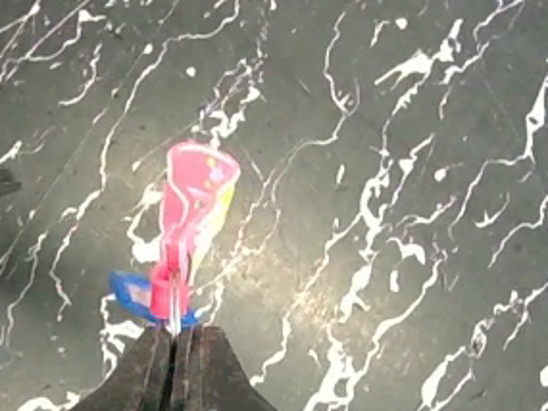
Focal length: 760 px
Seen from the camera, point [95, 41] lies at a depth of 16.5 in.
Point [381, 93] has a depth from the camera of 17.6 in.
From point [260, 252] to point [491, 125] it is 6.1 in.
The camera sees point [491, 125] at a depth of 18.0 in.
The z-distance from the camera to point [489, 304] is 17.7 in.
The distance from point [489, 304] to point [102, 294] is 8.8 in.
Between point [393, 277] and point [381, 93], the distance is 4.2 in.
